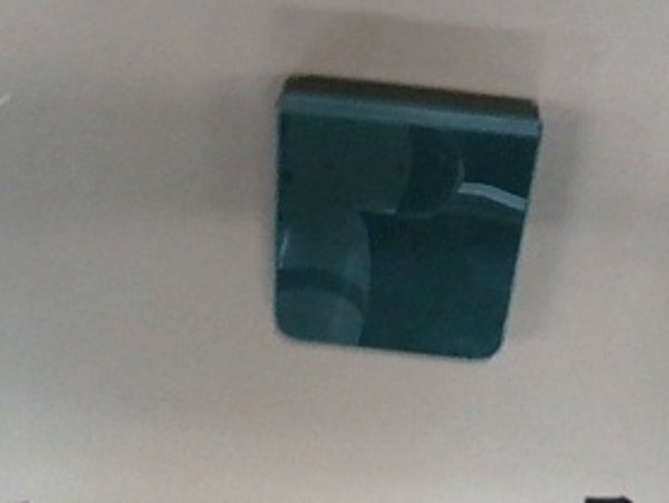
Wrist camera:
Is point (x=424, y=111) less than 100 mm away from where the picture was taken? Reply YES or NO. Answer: NO
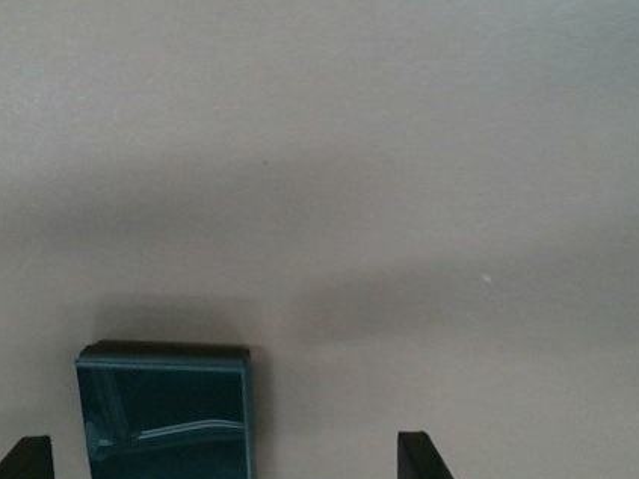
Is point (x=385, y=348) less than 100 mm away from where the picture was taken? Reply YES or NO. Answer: NO
